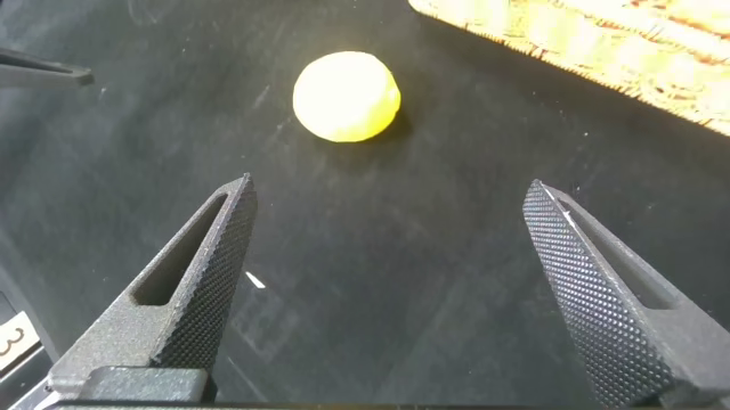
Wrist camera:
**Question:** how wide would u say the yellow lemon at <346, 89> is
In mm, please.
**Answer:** 79 millimetres or so.

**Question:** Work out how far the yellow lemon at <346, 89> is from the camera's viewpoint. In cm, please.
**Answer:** Around 26.5 centimetres.

